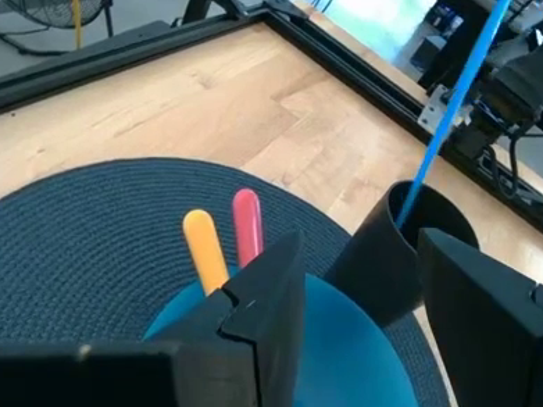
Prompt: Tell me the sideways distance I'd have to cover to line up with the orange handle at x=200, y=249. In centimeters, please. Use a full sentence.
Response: The left/right gap between the gripper fingers and the orange handle at x=200, y=249 measures 7.6 cm to the left.

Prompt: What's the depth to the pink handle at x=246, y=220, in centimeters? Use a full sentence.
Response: The camera sees the pink handle at x=246, y=220 at a depth of 27.3 cm.

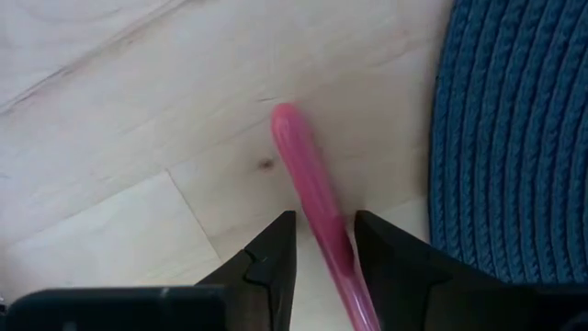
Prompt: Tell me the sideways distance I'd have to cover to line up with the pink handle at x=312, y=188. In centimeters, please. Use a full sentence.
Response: The left/right gap between the gripper fingers and the pink handle at x=312, y=188 measures 0.5 cm to the left.

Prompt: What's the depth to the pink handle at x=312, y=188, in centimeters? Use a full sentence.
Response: The camera sees the pink handle at x=312, y=188 at a depth of 10.2 cm.

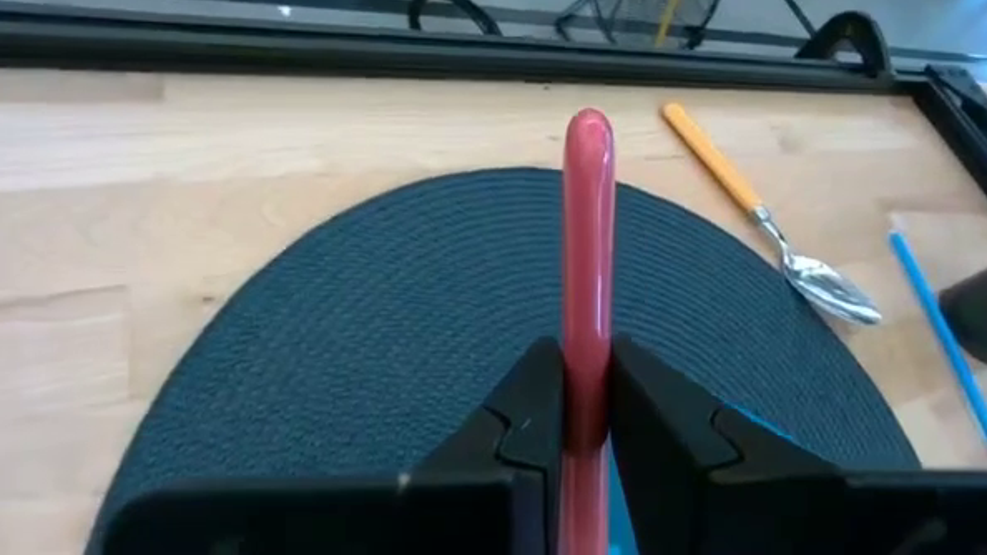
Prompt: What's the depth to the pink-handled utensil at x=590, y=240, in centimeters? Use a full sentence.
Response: The camera sees the pink-handled utensil at a depth of 9.2 cm.

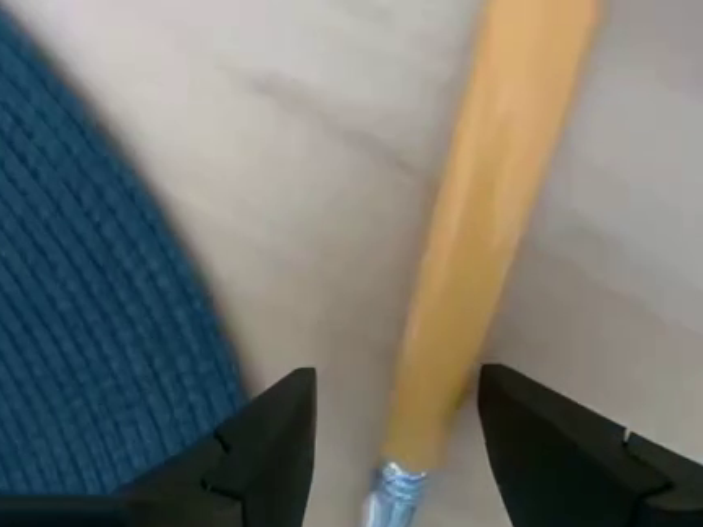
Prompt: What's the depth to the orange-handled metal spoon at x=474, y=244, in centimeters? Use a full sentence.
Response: The camera sees the orange-handled metal spoon at x=474, y=244 at a depth of 9.2 cm.

